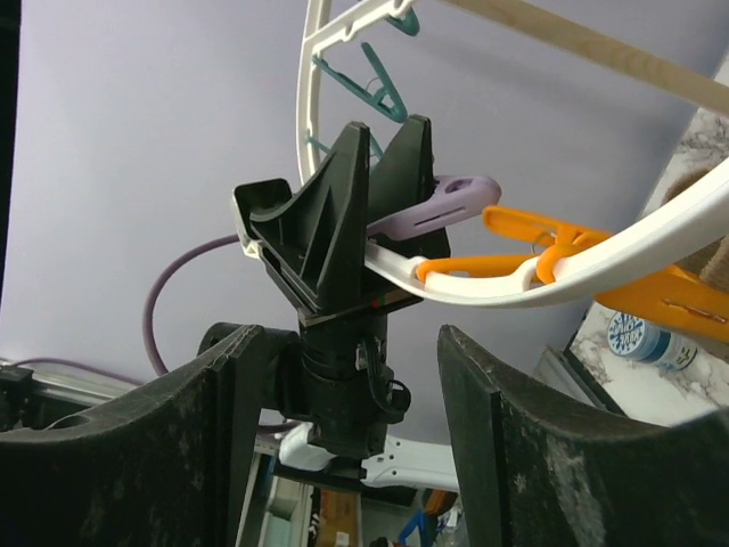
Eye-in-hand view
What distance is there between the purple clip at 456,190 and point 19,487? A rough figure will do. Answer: 18 centimeters
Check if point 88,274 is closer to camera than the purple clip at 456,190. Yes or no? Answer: No
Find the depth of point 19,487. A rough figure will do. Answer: 5 centimeters
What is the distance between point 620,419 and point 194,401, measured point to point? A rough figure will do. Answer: 8 centimeters
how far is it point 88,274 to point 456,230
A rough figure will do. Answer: 61 centimeters
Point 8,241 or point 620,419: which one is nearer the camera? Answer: Point 620,419
